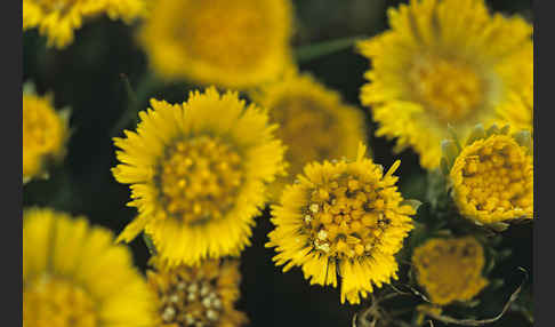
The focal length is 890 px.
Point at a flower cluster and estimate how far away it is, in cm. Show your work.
Location: (343, 225)
Edges: (284, 270), (399, 164)
Size in the image = sqrt((399 - 284)^2 + (270 - 164)^2) = 156 px
Physical size: about 2.1 cm
Depth = focal length * physical size / size in the image = 890 * 2.1 / 156 = 12.0 cm
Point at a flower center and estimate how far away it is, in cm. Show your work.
Location: (345, 217)
Edges: (305, 232), (386, 202)
Size in the image = sqrt((386 - 305)^2 + (232 - 202)^2) = 86 px
Physical size: about 1.1 cm
Depth = focal length * physical size / size in the image = 890 * 1.1 / 86 = 11.4 cm
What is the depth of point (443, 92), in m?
0.152
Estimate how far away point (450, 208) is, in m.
0.127
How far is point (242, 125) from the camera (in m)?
0.126
